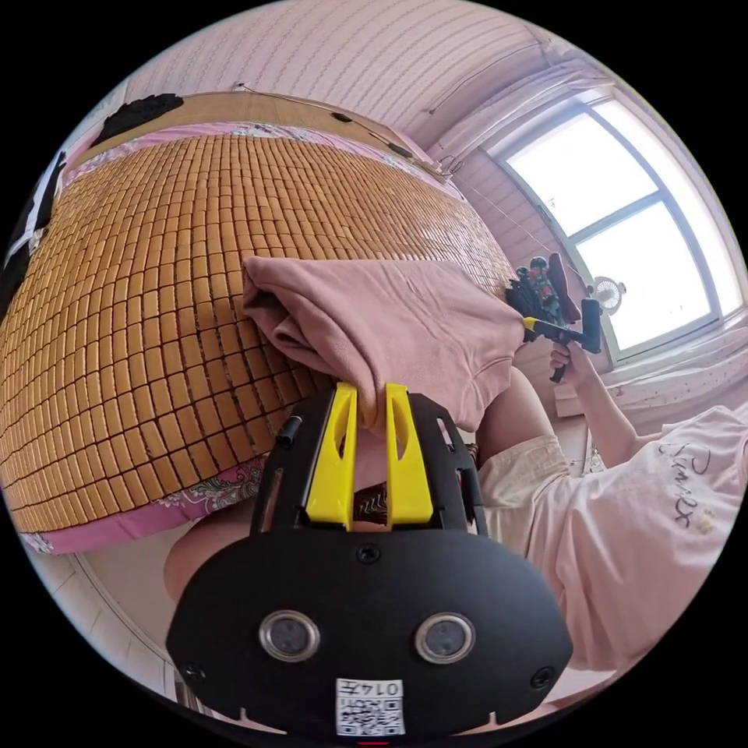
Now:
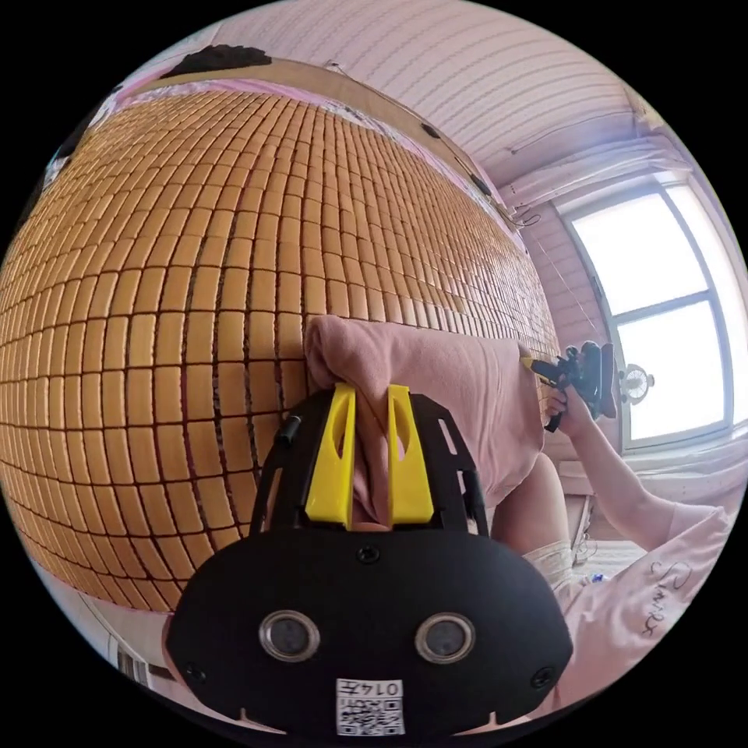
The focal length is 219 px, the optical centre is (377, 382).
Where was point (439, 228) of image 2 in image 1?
[347, 197]
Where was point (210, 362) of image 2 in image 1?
[192, 307]
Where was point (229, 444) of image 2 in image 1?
[206, 348]
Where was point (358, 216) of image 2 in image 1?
[273, 207]
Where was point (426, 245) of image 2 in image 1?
[336, 212]
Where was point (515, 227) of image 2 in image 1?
[444, 178]
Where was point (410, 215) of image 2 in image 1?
[318, 194]
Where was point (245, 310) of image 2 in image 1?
[208, 277]
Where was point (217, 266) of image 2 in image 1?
[187, 258]
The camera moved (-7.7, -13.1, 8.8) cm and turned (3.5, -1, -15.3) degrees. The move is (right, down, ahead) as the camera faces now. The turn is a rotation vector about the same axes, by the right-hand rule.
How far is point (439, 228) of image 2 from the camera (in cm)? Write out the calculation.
In image 1: (347, 197)
Lens distortion: too large to triangulate
Depth by eye ~ 41.2 cm
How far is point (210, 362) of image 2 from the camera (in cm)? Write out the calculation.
In image 1: (192, 307)
Lens distortion: too large to triangulate
Depth by eye ~ 14.3 cm
